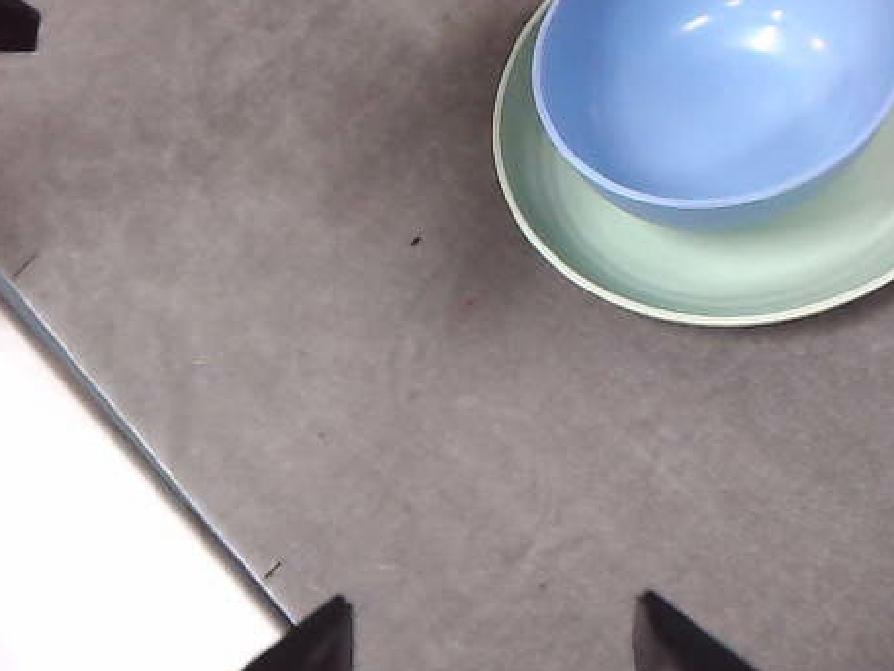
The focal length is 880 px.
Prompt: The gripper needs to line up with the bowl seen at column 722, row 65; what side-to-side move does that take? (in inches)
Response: right by 3.9

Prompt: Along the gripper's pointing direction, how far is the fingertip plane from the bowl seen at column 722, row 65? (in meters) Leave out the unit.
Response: 0.304

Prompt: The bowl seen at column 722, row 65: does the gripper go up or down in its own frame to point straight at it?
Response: up

